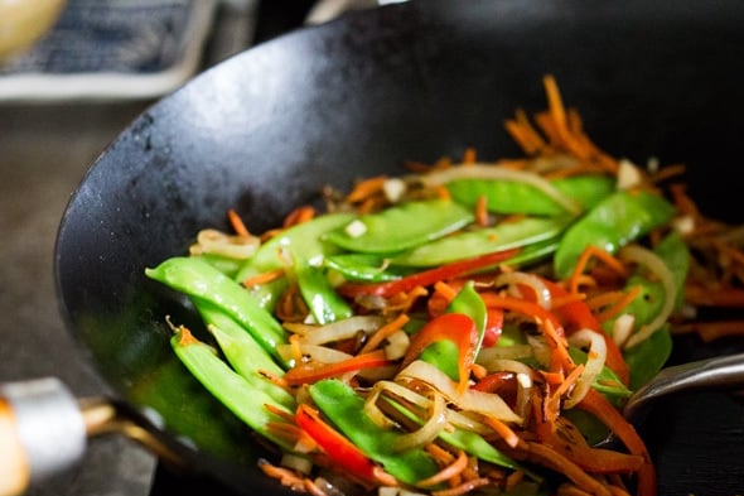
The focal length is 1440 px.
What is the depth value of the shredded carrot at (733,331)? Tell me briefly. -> The camera is 551 millimeters from the shredded carrot at (733,331).
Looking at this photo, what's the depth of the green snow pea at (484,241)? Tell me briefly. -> That's 554 millimeters.
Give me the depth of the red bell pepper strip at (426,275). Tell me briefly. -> It's roughly 540 millimeters from the lens.
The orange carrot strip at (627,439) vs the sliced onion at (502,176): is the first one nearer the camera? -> Yes.
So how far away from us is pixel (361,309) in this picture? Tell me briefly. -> Pixel (361,309) sits about 540 millimeters away.
